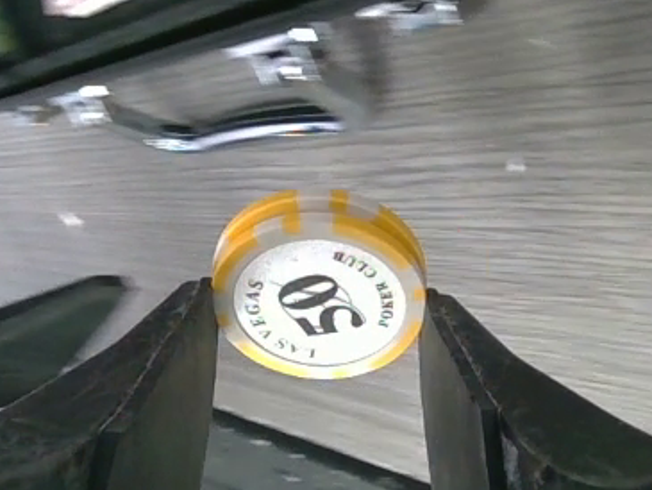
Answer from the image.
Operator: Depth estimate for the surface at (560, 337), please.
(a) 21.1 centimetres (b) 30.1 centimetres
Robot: (a) 21.1 centimetres
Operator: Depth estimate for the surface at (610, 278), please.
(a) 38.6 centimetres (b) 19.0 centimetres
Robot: (b) 19.0 centimetres
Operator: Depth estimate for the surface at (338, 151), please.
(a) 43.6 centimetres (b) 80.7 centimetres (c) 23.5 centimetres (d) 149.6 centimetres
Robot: (c) 23.5 centimetres
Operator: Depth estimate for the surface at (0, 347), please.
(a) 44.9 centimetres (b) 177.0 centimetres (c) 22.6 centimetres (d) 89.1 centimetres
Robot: (c) 22.6 centimetres
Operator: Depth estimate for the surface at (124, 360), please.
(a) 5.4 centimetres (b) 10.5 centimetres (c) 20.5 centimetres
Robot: (b) 10.5 centimetres
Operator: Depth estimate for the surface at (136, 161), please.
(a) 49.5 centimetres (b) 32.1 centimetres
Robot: (b) 32.1 centimetres
